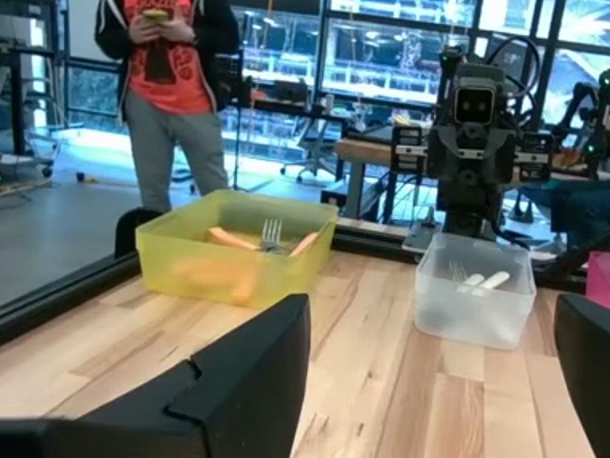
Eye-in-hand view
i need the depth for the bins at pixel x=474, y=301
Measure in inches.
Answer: about 20.3 inches
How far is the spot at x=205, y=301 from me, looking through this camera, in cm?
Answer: about 58.6 centimeters
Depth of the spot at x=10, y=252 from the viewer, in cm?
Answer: about 288.4 centimeters
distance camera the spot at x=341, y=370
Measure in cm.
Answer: about 46.8 centimeters
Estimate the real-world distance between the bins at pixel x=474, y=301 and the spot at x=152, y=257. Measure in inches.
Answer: about 13.5 inches
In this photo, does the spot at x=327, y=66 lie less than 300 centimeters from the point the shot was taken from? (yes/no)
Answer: no
